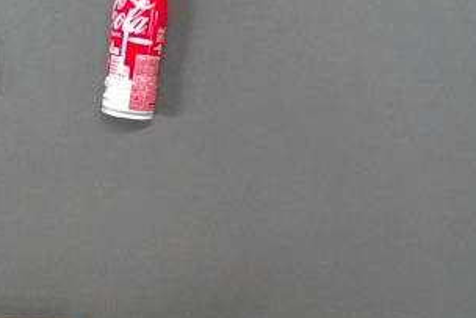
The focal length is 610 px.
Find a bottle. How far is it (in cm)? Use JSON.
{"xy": [133, 54], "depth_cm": 58.3}
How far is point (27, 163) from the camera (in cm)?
65.3
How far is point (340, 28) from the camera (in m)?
0.62
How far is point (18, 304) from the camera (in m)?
0.69
